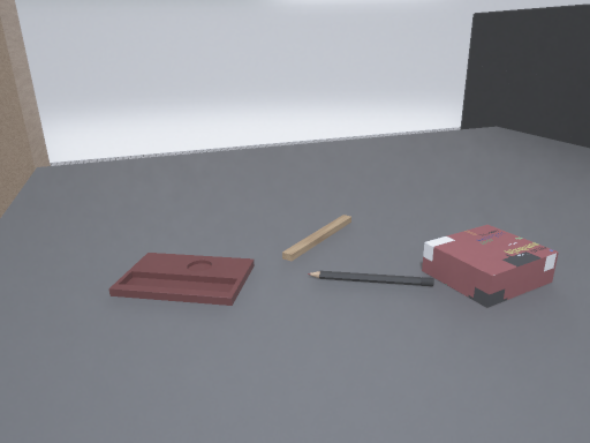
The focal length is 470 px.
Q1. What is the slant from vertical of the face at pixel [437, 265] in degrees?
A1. 0°

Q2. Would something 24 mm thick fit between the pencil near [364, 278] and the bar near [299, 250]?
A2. yes

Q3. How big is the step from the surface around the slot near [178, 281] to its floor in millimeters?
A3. 7 mm

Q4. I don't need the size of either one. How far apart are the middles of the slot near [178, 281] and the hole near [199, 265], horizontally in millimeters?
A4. 39 mm

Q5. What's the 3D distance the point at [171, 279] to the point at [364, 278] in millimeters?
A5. 210 mm

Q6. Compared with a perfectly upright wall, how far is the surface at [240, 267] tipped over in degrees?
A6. 89°

